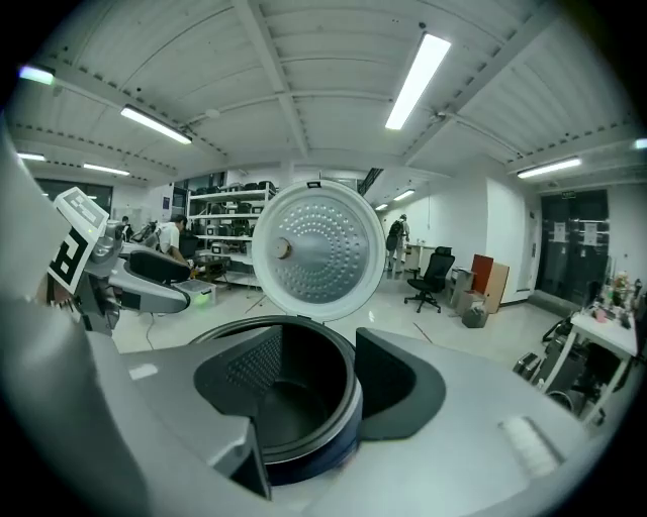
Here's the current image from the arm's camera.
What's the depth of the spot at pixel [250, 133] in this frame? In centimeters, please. 215.8 cm from the camera.
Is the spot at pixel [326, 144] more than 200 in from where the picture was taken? No.
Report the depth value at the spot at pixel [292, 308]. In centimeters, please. The depth is 29.5 cm.
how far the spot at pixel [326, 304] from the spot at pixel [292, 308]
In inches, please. Roughly 2.7 in.
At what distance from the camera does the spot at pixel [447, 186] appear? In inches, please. Roughly 107.6 in.
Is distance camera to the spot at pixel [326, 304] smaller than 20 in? Yes.
